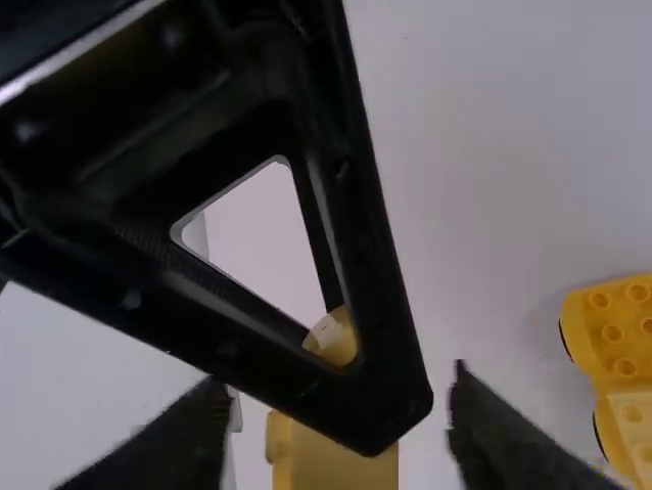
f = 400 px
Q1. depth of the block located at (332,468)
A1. 8.8 centimeters

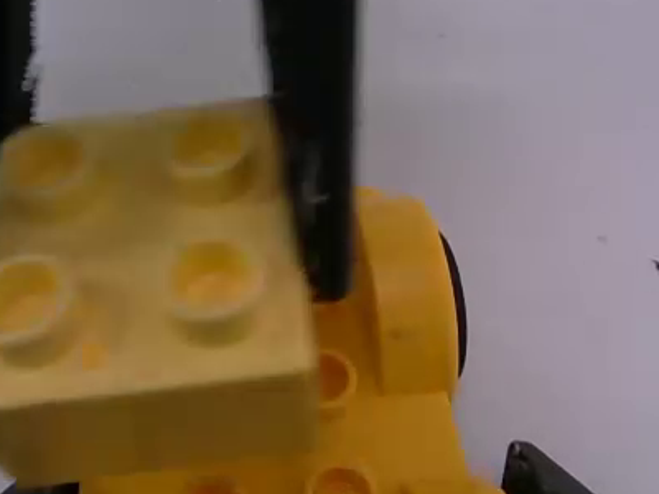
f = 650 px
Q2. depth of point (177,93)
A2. 16.5 centimeters

